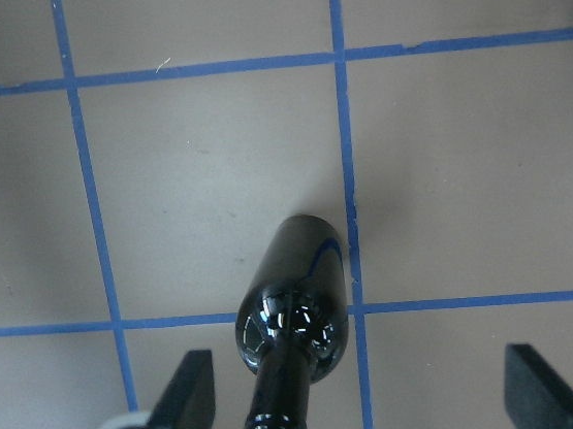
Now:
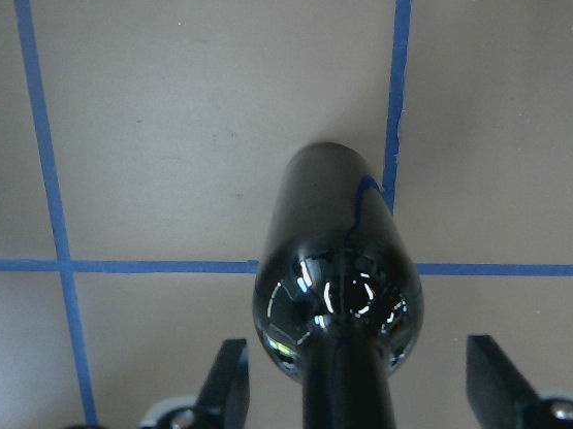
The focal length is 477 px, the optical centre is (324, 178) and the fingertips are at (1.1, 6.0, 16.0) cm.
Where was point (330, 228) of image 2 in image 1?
[284, 277]
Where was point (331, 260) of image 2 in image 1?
[283, 298]
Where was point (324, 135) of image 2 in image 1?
[299, 210]
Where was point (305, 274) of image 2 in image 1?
[265, 309]
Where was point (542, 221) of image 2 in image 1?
[480, 261]
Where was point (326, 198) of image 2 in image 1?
[284, 256]
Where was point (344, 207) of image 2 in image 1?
[295, 262]
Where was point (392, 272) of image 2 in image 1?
[324, 305]
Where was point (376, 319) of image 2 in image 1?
[310, 335]
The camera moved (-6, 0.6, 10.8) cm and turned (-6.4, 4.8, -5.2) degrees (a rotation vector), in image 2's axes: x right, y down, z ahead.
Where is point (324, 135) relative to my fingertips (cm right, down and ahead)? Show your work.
In image 1: (299, 210)
Lens distortion: small
Corrected for the turn = (299, 210) rotated by (6.4, -4.8, 5.2) degrees = (258, 153)
Disparity in x = 258 − 324 = -66 px
Pixels from centre = 258 − 324 = -66 px
Depth = (focal length × move right − pixels from centre × move ahead) / disparity = (477 × (-6) − (-66) × 10.8) / (-66) = (-2862 − (-712.8)) / (-66) = -2149.2 / (-66) = 32.6 cm
Right of the camera = (x − centre x) × depth / focal length = (324 − 324) × 32.6 / 477 = 0.0 cm
Down from the camera = (y − centre y) × depth / focal length = (135 − 178) × 32.6 / 477 = -2.9 cm
Offset = (right, down, depth) − fingertips = (0.0, -2.9, 32.6) − (1.1, 6.0, 16.0) = (-1.1, -8.9, 16.6) cm
Would closing now pinch that exact spot? no
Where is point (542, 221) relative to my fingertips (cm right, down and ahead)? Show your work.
In image 1: (480, 261)
Lens distortion: small
Corrected for the turn = (480, 261) rotated by (6.4, -4.8, 5.2) degrees = (430, 217)
Disparity in x = 430 − 542 = -112 px
Pixels from centre = 430 − 324 = 106 px
Depth = (focal length × move right − pixels from centre × move ahead) / disparity = (477 × (-6) − 106 × 10.8) / (-112) = (-2862 − 1144.8) / (-112) = -4006.8 / (-112) = 35.8 cm
Right of the camera = (x − centre x) × depth / focal length = (542 − 324) × 35.8 / 477 = 16.4 cm
Down from the camera = (y − centre y) × depth / focal length = (221 − 178) × 35.8 / 477 = 3.2 cm
Offset = (right, down, depth) − fingertips = (16.4, 3.2, 35.8) − (1.1, 6.0, 16.0) = (15.3, -2.8, 19.8) cm
Would closing now pinch that exact spot? no
